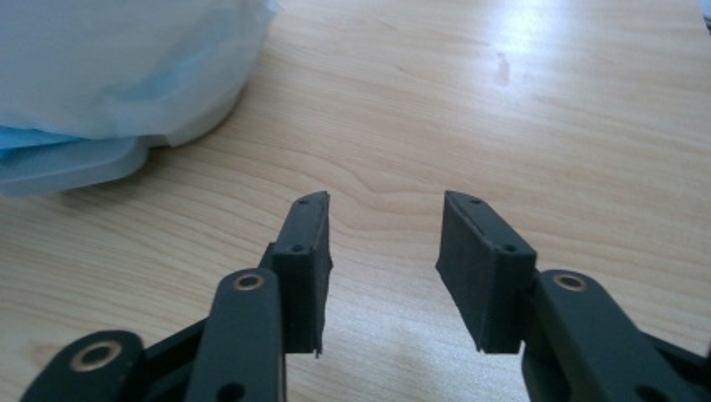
Input: Out of pixel (458, 225) and pixel (103, 220), which is closer in? Tell me briefly.
Output: Pixel (458, 225) is the nearer one.
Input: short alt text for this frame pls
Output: Open black gripper over a wood-grain tabletop
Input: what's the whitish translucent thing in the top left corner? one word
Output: bag
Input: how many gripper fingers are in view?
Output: two
